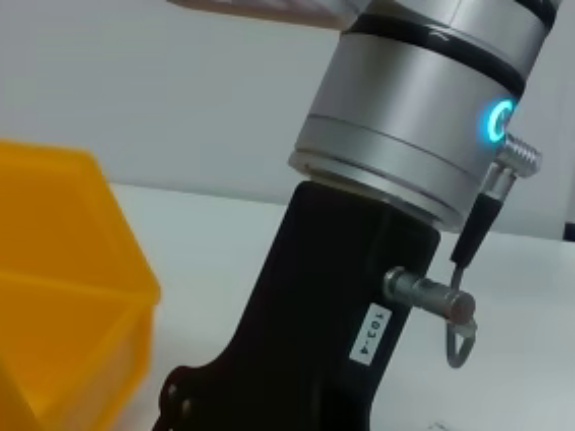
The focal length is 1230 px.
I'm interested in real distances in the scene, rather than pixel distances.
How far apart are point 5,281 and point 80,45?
12.86 inches

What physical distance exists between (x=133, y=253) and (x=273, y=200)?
0.327m

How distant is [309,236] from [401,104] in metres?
0.045

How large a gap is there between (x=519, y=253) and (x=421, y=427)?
0.262m

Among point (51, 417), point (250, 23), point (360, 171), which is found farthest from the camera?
point (250, 23)

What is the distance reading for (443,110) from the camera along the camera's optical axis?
352mm

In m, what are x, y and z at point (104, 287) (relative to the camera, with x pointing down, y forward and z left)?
(0.032, 0.542, 0.081)

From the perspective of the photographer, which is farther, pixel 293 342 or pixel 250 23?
pixel 250 23

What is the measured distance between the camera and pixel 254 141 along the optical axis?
2.774 ft

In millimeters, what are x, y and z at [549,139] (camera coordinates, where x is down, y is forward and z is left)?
(-49, 821, -166)

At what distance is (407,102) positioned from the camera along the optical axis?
352 millimetres

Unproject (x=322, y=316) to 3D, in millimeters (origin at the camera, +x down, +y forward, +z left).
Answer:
(29, 353, -10)

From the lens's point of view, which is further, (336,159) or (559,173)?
(559,173)

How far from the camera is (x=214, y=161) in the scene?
85.4 cm

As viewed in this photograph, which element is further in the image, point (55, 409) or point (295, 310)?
point (55, 409)

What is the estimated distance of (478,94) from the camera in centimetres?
35.5

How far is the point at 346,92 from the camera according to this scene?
1.186 ft

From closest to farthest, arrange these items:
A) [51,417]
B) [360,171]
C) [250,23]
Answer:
[360,171], [51,417], [250,23]

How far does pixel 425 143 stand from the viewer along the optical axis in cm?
35.2

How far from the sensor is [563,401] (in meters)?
0.610

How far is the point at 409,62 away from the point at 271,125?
48.9cm

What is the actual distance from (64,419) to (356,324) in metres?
0.140

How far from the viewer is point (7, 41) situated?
2.763 ft
